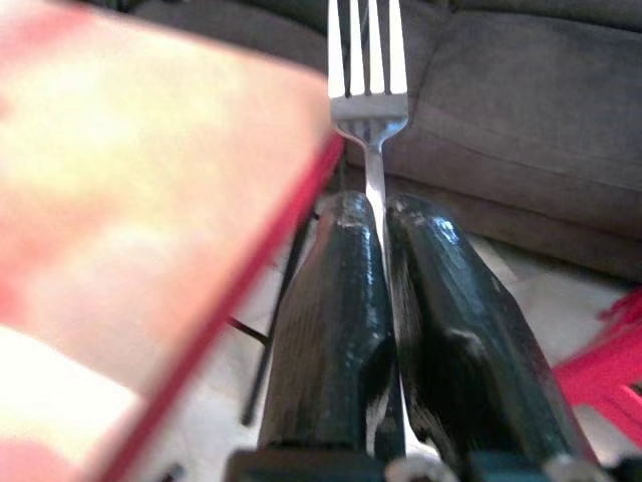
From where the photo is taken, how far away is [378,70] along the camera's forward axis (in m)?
0.122

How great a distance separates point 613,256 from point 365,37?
950mm

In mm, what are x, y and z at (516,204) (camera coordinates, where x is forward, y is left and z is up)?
(807, -402, 64)

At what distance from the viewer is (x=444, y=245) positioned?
0.068 meters

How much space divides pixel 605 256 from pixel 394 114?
942 mm

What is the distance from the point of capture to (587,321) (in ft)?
2.826

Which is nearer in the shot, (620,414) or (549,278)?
(620,414)

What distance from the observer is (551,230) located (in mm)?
848

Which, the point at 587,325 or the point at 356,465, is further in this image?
the point at 587,325

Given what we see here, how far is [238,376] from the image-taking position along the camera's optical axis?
0.965 meters

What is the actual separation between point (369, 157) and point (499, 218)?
84.4 cm

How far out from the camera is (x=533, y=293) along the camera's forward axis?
90.9cm

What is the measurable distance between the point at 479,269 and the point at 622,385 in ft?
2.118

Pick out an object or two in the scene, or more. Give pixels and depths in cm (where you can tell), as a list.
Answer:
- fork [373, 85]: 12.1 cm
- table [151, 201]

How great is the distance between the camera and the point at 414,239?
0.235 feet

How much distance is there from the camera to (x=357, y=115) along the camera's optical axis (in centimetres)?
12.1

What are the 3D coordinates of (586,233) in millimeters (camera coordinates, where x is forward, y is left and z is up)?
(824, -560, 5)
